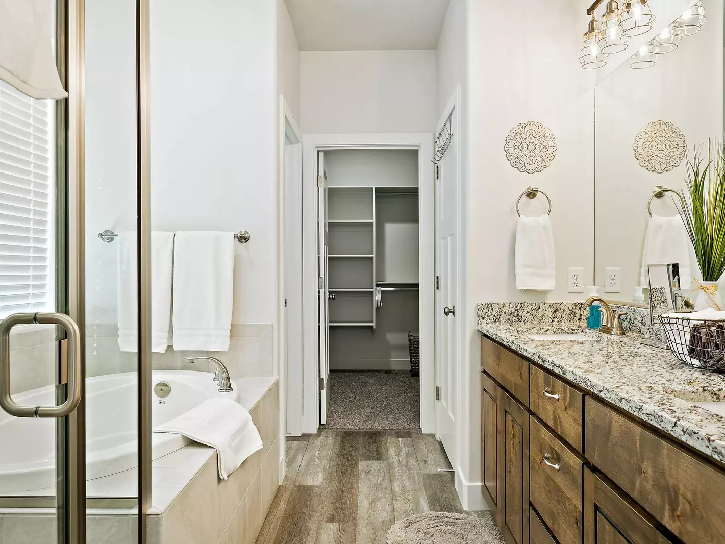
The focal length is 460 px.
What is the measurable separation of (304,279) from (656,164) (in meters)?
2.13

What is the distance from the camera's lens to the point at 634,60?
198cm

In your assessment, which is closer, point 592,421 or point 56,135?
point 56,135

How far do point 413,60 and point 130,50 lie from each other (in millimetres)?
2603

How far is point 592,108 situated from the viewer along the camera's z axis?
90.4 inches

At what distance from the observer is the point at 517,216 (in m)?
2.27

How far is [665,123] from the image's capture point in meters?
1.80

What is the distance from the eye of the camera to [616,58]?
2.18m

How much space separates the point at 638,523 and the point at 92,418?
1103 millimetres

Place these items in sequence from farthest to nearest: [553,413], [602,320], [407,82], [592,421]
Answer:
[407,82] > [602,320] > [553,413] > [592,421]

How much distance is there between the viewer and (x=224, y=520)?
1.57 metres

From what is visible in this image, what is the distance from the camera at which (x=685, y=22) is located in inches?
65.2

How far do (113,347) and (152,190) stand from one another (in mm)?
1784

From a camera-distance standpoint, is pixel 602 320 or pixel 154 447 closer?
pixel 154 447

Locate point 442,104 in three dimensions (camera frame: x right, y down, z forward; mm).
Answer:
(513, -1082, 3003)

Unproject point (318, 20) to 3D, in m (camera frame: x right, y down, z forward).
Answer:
(-0.28, -1.57, 2.90)

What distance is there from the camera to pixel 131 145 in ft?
3.57

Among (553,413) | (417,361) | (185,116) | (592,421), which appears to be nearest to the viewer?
(592,421)

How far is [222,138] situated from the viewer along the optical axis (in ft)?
8.14

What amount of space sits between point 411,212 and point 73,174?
15.0 feet

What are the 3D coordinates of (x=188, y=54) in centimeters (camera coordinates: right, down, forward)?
(-94, -118, 250)

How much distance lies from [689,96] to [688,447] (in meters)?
1.40
